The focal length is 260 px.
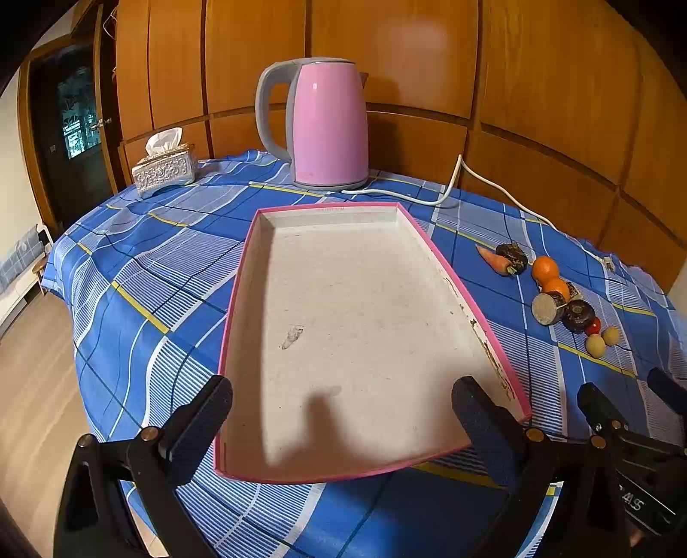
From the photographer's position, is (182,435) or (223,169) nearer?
(182,435)

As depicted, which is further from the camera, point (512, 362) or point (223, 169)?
point (223, 169)

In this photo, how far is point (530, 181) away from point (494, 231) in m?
0.215

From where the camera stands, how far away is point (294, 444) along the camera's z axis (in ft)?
0.472

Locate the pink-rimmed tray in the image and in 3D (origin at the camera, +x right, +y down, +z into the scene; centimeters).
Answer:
[434,253], at (9.4, -4.6, 25.2)

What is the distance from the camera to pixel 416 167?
519 millimetres

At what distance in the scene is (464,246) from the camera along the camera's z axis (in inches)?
12.91

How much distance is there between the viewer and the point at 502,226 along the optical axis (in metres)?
0.389

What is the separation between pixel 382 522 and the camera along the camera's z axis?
11.7cm

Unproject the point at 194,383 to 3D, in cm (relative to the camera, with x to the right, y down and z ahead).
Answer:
(-11.4, 6.5, 17.6)

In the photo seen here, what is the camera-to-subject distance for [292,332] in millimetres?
208

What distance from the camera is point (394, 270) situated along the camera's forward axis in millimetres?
271

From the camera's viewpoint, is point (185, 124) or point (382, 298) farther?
point (185, 124)

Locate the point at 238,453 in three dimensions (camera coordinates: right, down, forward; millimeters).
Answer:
(-62, 93, 132)

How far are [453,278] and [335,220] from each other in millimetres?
176

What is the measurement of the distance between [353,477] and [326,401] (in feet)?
0.207

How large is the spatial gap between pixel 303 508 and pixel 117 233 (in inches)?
21.14

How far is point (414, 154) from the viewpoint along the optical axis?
50.1 centimetres
